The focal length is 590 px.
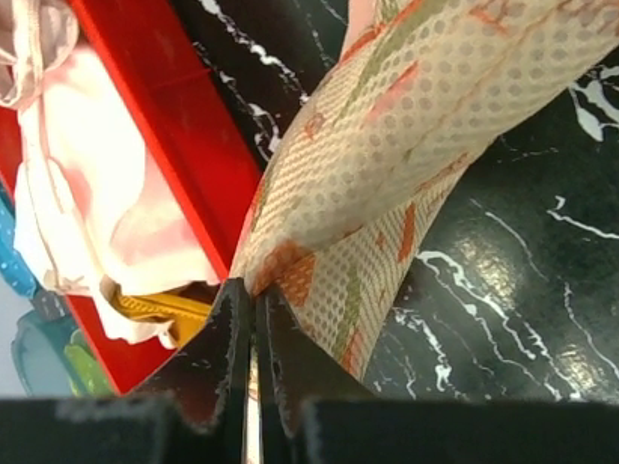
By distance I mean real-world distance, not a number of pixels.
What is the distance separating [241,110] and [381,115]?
26.2 cm

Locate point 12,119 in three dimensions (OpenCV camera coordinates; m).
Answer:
(-0.295, -0.112, 0.558)

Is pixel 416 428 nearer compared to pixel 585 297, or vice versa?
pixel 416 428

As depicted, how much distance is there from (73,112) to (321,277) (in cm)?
31.0

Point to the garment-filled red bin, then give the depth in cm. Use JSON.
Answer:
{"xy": [134, 70], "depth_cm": 34.8}

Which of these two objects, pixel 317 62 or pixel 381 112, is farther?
pixel 317 62

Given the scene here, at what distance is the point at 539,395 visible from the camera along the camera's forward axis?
338 mm

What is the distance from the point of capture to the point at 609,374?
30.5 centimetres

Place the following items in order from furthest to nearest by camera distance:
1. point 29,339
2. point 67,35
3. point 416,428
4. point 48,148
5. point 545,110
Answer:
point 29,339, point 48,148, point 67,35, point 545,110, point 416,428

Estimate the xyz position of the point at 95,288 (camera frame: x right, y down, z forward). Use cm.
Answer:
(-16.9, 4.5, 45.4)

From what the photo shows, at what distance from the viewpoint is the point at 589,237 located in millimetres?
281

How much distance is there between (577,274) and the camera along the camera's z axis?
11.52 inches

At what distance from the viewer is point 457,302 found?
0.348 metres

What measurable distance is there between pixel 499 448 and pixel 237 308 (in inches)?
3.45

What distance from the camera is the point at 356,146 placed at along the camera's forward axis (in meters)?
0.152

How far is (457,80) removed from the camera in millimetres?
150

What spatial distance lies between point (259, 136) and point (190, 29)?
0.296ft

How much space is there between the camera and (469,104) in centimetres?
15.3
